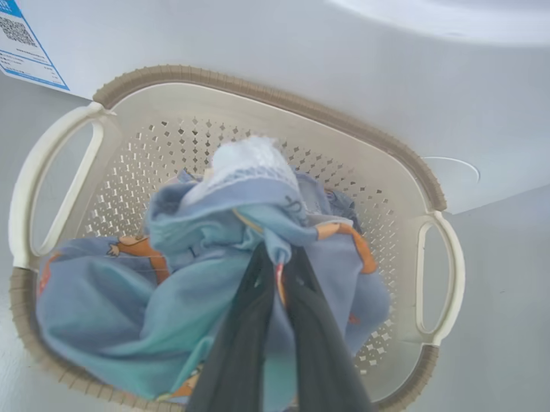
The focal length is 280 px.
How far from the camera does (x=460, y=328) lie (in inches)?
15.74

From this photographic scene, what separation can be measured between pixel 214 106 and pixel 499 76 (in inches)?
8.46

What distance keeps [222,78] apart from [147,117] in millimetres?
69

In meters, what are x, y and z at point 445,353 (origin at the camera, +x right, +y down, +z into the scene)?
(0.232, 0.202, 0.380)

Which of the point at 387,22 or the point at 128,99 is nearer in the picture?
the point at 387,22

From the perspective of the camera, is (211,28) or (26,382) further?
(26,382)

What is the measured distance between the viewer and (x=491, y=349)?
1.343 feet

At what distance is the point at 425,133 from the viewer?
26.7 cm

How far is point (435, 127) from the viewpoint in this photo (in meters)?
0.257

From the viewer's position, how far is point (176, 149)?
272mm

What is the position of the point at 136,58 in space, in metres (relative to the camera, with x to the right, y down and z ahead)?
(-0.103, -0.109, 0.209)

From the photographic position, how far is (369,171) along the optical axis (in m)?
0.260

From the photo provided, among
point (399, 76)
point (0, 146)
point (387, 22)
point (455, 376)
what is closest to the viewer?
point (387, 22)

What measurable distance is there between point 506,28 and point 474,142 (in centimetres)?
13.7

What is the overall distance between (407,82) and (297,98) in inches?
3.38

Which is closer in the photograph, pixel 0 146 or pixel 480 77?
pixel 480 77

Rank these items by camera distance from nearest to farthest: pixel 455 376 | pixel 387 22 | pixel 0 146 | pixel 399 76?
1. pixel 387 22
2. pixel 399 76
3. pixel 0 146
4. pixel 455 376

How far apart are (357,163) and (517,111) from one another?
0.137 meters

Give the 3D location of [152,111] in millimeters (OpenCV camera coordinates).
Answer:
(-99, -76, 231)

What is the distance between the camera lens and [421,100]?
0.226 m

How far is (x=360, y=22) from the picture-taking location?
16.6cm

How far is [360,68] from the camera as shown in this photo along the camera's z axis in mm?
200

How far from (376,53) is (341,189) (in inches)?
5.31
